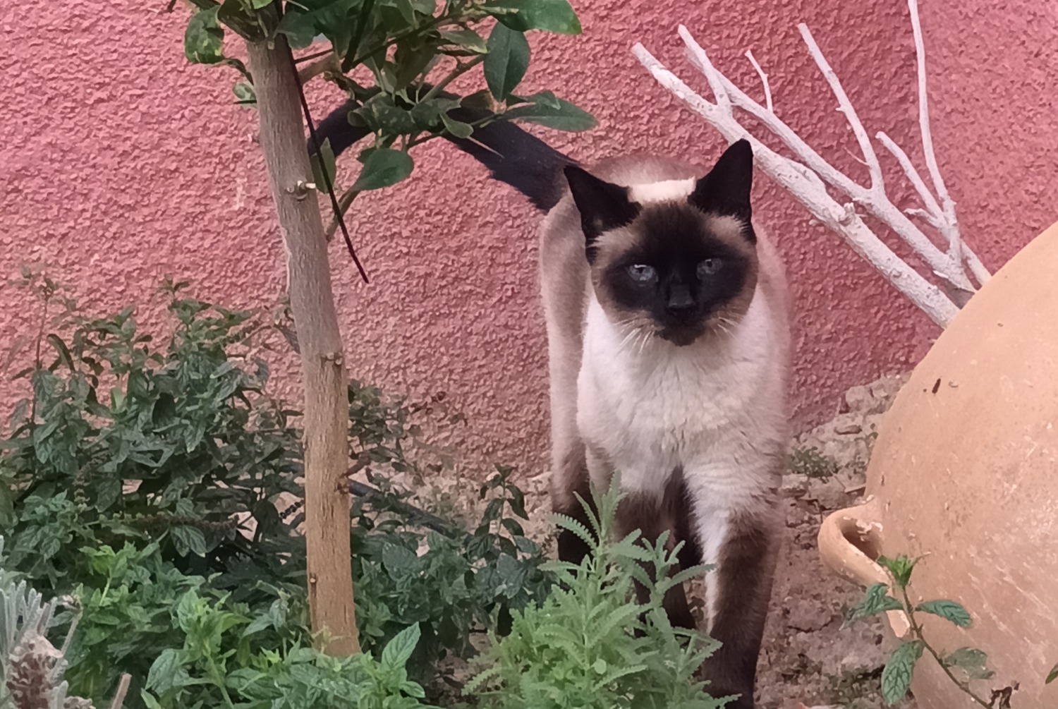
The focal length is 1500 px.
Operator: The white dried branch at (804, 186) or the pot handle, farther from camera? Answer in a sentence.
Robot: The white dried branch lies farther out.
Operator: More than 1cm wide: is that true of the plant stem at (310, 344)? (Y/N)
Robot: Y
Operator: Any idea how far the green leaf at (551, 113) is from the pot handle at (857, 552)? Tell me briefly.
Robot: Best guess: 29.5cm.
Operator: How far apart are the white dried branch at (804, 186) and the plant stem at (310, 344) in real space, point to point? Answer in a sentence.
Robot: The distance is about 41.3cm.
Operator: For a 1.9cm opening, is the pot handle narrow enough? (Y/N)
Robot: N
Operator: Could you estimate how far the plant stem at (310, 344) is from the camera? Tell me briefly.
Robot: Close to 79.1cm.
